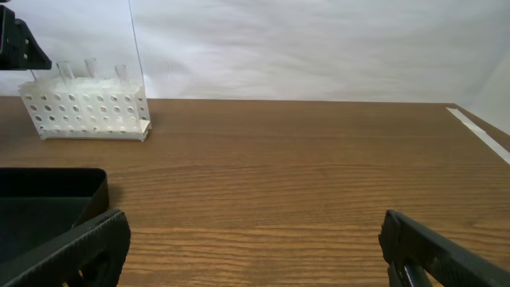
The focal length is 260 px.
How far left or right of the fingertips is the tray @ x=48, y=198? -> left 272 mm
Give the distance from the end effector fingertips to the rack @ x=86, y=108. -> approx. 439 mm
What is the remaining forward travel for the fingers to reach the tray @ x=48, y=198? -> approx. 149 mm
